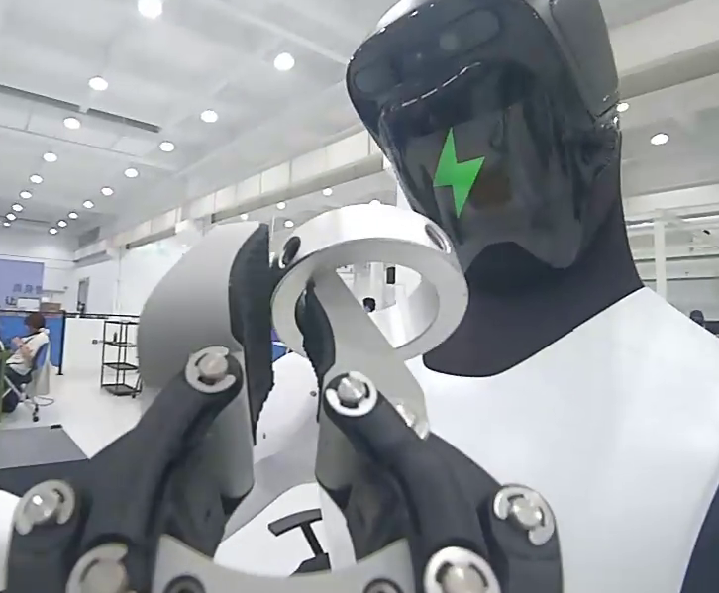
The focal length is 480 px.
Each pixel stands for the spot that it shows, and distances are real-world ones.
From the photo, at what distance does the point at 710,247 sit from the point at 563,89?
868.2 centimetres

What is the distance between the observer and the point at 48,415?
4.449 m

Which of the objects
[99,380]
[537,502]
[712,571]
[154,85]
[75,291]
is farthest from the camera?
[75,291]

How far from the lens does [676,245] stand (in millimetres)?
7485

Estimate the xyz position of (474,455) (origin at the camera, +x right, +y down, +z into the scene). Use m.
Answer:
(0.065, 0.091, 0.287)

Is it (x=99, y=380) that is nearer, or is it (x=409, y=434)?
(x=409, y=434)

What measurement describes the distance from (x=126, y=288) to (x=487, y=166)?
25.423 feet

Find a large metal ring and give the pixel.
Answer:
[360, 227]

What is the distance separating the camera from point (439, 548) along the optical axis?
0.228 ft

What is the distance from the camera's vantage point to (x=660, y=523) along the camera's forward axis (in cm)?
24.2

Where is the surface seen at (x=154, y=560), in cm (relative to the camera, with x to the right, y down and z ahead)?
(-2.7, 3.6, 6.1)

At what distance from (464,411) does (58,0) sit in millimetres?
5881

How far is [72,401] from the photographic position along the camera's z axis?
5129 millimetres

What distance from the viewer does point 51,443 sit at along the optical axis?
115.0 cm

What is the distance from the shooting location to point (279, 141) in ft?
23.677

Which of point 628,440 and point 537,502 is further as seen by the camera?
point 628,440

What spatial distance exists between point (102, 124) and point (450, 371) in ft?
25.315

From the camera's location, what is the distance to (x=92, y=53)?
503.7 cm
